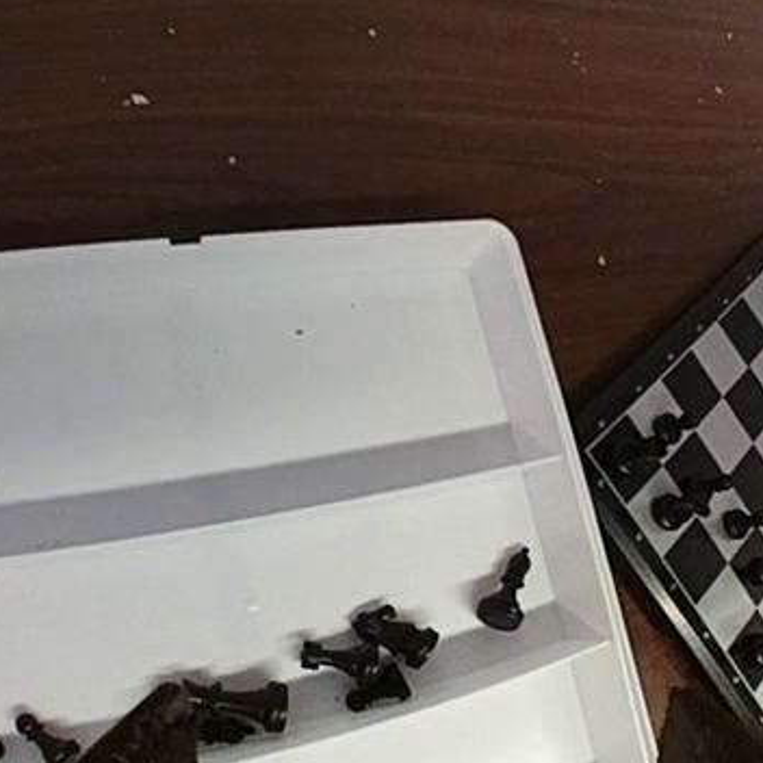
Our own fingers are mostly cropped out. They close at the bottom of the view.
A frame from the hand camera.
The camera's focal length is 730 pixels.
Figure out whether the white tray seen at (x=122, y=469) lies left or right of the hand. left
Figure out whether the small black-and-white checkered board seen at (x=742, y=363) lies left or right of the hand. right
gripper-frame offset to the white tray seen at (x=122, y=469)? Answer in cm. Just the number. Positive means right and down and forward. -11.5, 5.9, 15.0
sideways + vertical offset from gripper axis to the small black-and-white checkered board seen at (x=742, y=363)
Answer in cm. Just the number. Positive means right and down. 17.5, 7.7
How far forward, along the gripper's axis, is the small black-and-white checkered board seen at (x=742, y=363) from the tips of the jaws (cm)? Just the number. 28.5
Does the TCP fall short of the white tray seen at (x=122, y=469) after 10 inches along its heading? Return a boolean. false
